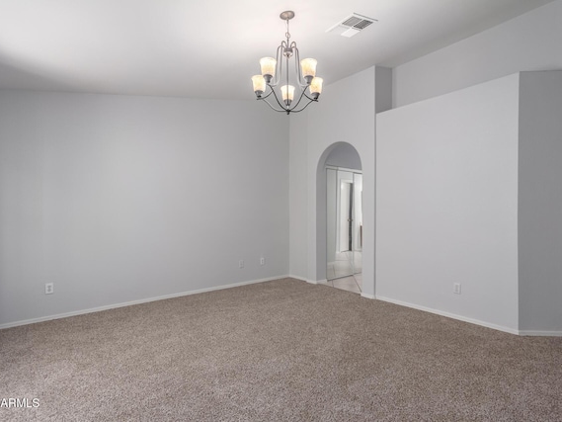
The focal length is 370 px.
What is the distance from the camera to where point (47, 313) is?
14.1 ft

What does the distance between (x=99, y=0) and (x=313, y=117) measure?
3596 mm

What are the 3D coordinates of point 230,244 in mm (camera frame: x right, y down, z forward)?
(-776, 517, 5651)

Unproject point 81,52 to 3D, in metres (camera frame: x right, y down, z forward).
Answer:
(-1.86, -1.47, 3.44)

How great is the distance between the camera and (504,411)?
7.29ft

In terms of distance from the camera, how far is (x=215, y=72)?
4.25 meters

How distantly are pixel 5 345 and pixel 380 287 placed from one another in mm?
4146

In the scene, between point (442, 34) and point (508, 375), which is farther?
point (442, 34)

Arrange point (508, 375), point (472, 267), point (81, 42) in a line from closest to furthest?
point (508, 375) < point (81, 42) < point (472, 267)

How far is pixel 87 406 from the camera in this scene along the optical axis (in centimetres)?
238

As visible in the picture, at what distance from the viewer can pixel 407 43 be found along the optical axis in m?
3.93

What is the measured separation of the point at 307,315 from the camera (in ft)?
13.7

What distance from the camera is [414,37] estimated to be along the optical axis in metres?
3.76

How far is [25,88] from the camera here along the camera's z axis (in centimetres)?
413

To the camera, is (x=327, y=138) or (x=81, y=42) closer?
(x=81, y=42)

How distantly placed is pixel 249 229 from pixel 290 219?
0.81 metres

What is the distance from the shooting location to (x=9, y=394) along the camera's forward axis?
2578 mm

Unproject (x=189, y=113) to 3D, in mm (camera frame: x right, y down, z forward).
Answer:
(-1301, -1386, 5204)

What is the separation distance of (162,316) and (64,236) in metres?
1.52

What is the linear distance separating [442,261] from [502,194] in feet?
3.18

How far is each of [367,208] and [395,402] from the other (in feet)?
9.47

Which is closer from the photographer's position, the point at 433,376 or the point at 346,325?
the point at 433,376

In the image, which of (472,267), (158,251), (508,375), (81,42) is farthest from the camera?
(158,251)
